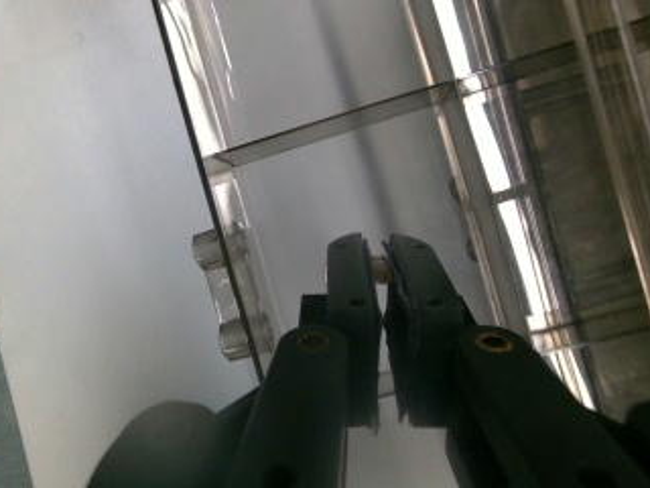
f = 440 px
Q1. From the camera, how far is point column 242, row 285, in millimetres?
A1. approximately 116 millimetres

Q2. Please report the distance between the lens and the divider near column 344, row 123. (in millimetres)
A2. approximately 194 millimetres

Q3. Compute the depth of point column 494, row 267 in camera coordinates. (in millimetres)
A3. approximately 185 millimetres

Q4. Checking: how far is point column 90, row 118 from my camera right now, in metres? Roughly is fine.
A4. approximately 0.20 metres

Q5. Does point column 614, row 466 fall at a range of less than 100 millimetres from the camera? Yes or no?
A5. yes

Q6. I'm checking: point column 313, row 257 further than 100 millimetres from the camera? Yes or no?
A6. yes

